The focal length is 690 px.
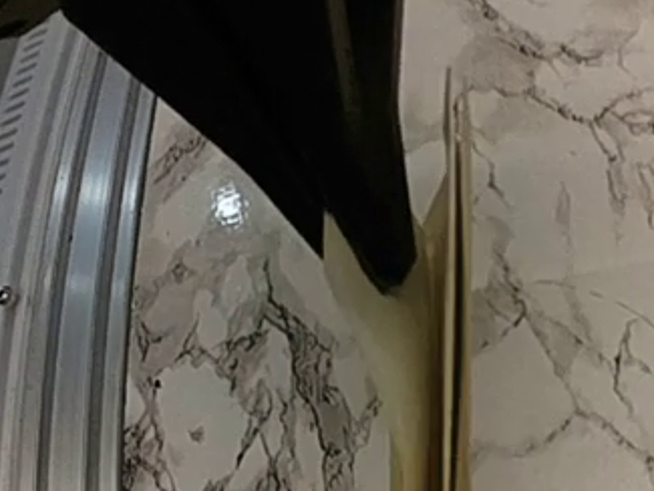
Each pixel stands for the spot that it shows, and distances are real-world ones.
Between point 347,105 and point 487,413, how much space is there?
0.15m

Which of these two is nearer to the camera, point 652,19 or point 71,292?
point 652,19

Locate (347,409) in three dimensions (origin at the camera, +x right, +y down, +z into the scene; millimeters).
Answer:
(7, 59, 246)

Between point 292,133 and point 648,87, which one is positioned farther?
point 648,87

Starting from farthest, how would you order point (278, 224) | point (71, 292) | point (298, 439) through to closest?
point (71, 292)
point (278, 224)
point (298, 439)

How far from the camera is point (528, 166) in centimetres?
27.0

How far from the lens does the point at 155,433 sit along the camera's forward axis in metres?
0.27

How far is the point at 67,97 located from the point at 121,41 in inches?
12.50

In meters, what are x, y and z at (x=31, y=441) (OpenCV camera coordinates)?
(-0.136, 0.085, 0.289)

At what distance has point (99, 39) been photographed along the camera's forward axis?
0.11 m

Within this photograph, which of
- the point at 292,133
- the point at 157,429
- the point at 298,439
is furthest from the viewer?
the point at 157,429

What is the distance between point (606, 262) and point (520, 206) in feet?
0.14

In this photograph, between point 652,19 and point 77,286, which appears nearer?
point 652,19

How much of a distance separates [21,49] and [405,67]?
0.29m

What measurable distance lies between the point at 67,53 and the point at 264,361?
0.27m

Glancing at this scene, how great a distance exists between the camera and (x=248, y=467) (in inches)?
9.79

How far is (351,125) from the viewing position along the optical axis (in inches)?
4.41

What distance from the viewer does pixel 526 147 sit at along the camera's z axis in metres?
0.28

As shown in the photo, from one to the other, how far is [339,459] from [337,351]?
41 millimetres

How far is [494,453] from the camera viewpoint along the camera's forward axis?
0.22 metres

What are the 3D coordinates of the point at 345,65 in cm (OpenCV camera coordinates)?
(0.2, -2.8, 10.7)

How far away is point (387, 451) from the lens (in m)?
0.23

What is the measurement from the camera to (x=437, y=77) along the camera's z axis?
0.31 m
